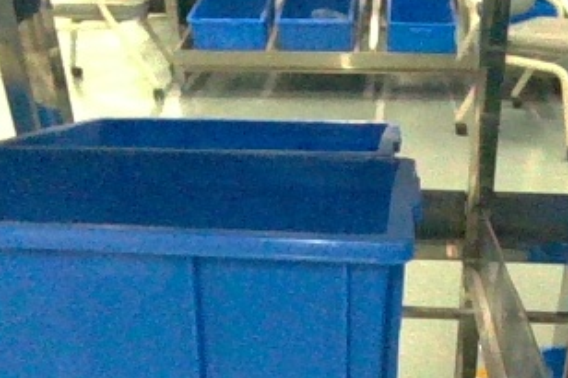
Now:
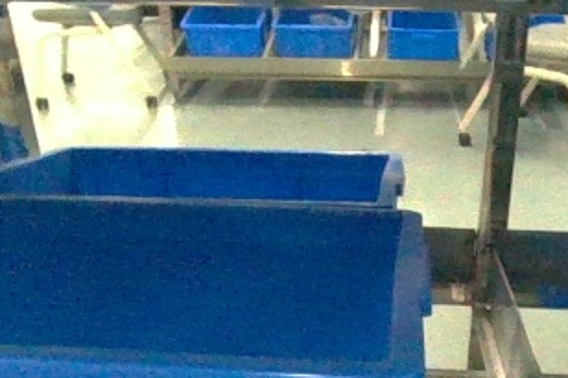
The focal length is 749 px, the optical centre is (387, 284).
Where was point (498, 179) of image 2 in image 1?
[485, 148]
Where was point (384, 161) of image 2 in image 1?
[383, 127]
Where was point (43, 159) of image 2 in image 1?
[82, 125]
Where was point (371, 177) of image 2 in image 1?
[371, 140]
